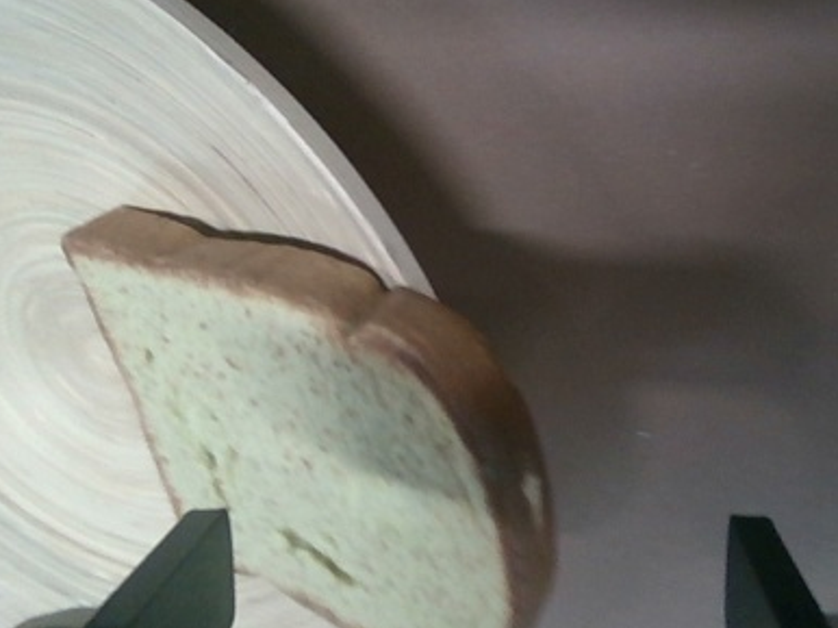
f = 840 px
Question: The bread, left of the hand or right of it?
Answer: Left.

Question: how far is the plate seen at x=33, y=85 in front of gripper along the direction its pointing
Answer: 7.3 cm.

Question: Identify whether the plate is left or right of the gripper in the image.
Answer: Left.

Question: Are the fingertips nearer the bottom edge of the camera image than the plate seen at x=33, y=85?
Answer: Yes.

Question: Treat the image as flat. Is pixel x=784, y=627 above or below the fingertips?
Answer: Below.

